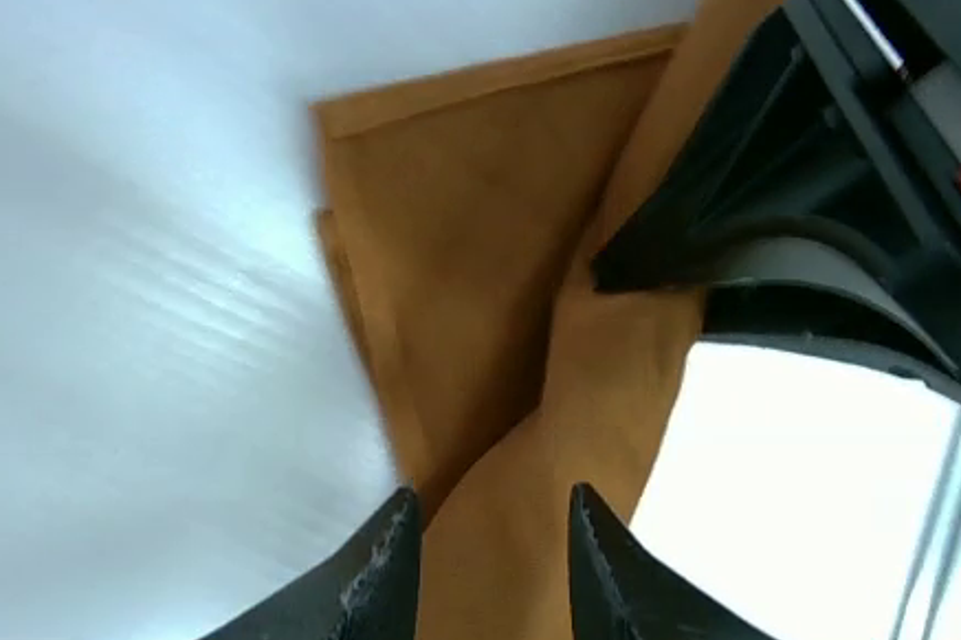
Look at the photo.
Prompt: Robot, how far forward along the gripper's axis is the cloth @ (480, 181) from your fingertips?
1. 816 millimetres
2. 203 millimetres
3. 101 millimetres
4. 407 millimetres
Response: 3. 101 millimetres

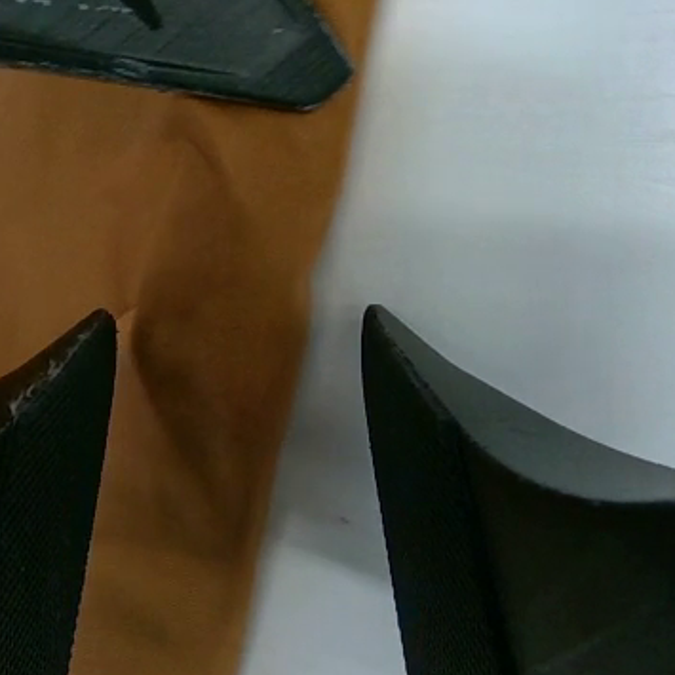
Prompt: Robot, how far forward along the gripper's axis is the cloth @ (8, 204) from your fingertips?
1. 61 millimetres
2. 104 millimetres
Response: 1. 61 millimetres

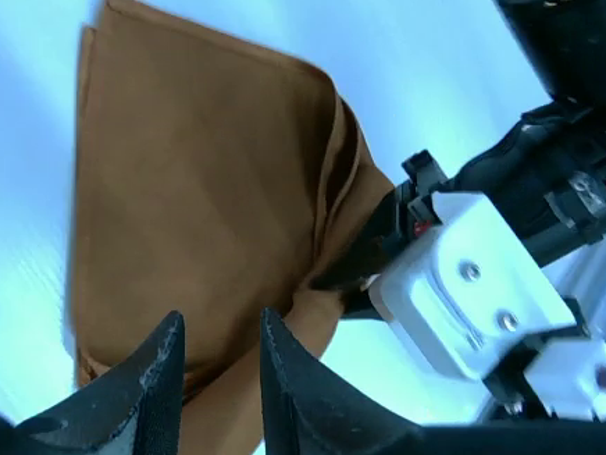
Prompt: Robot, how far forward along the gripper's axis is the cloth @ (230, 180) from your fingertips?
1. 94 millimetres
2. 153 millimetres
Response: 2. 153 millimetres

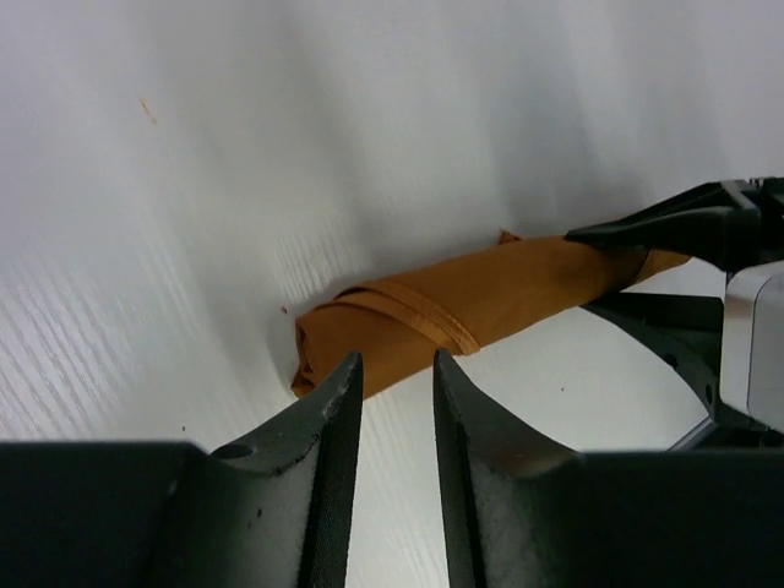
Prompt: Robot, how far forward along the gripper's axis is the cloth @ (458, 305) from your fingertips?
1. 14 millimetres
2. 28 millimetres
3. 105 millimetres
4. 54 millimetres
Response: 4. 54 millimetres

